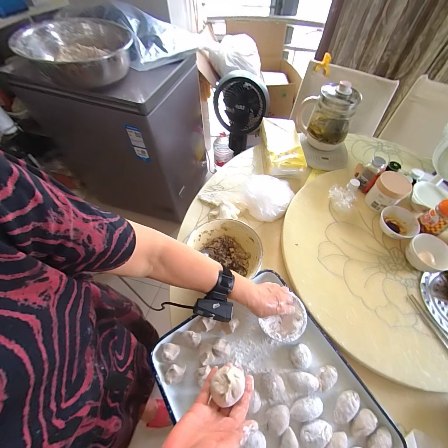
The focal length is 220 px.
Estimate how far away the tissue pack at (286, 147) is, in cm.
88.7
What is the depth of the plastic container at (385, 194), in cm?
73.8
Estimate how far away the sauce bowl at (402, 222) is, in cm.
69.9
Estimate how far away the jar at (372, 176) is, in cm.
76.1
